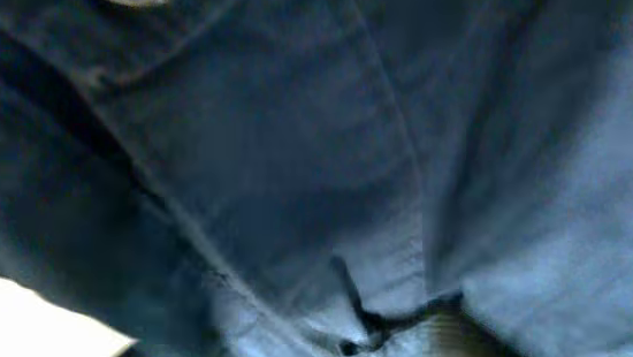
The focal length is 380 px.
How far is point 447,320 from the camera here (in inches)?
3.11

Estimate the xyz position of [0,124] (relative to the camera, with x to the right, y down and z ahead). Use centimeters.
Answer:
(-4.9, -0.8, 5.7)

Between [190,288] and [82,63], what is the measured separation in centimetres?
5.0

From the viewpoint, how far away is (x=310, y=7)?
6.2cm

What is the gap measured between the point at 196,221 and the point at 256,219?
1.2cm

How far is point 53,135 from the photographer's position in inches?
2.40

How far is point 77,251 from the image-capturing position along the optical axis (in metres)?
0.070

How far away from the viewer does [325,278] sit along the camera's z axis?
90 mm

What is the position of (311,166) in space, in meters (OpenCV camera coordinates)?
(-0.001, -0.002, 0.076)

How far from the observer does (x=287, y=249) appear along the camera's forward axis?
84mm

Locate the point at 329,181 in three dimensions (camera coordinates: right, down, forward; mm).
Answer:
(3, 1, 79)

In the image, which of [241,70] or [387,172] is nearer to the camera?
[241,70]

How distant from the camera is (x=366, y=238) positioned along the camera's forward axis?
0.293 feet

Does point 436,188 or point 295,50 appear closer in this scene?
point 295,50

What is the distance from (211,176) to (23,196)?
3.1cm

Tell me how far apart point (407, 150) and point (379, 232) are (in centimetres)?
2.1

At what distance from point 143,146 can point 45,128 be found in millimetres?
15

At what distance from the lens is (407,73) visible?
0.075 m

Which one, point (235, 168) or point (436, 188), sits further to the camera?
point (436, 188)

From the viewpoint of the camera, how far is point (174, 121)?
0.210 feet

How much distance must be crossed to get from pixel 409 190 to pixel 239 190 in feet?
0.131
